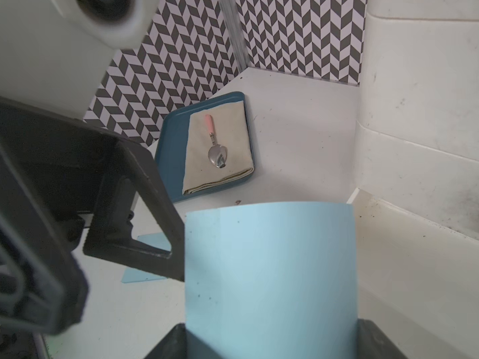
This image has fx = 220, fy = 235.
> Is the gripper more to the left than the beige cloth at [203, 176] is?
No.
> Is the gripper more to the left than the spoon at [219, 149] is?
No.
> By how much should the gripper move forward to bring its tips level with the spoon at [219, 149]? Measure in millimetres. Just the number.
392
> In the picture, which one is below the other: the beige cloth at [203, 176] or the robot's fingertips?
The robot's fingertips.
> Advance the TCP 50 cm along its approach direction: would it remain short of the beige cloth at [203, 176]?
No.
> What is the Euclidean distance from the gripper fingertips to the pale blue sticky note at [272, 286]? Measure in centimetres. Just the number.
3
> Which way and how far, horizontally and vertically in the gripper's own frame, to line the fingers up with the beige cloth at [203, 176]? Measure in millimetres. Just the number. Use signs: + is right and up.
-108, -63
